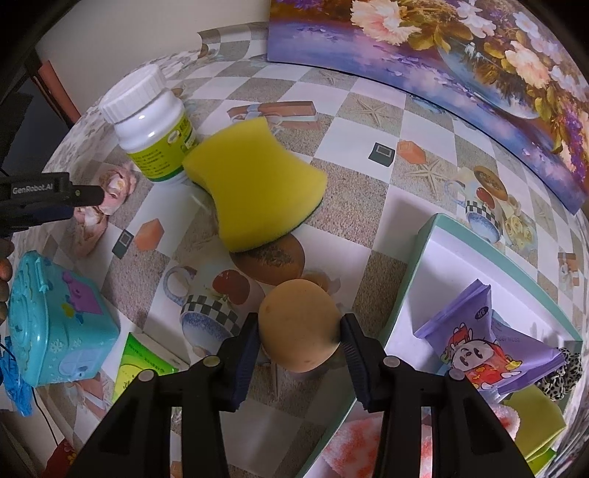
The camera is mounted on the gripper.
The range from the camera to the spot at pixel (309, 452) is 0.109m.
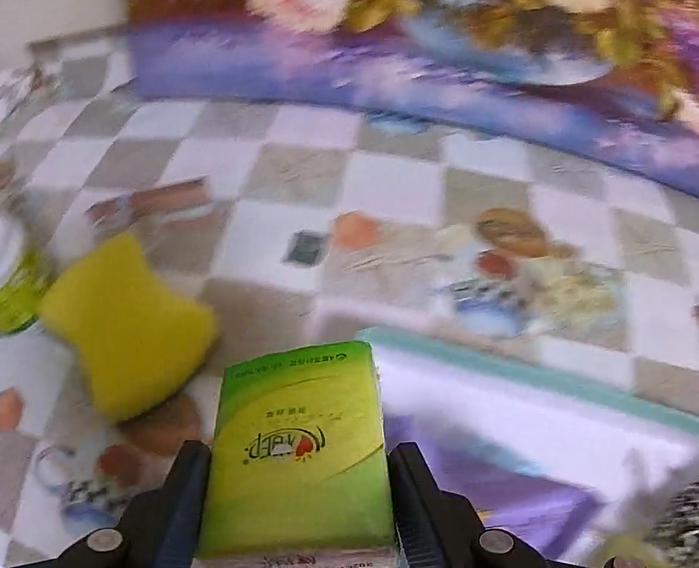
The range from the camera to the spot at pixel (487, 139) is 0.346m.
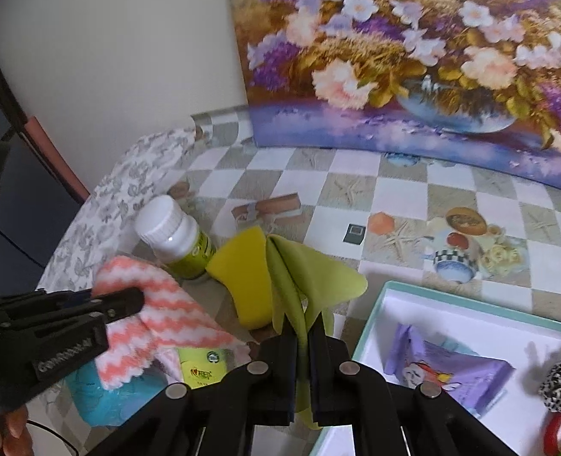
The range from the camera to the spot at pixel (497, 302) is 0.182m.
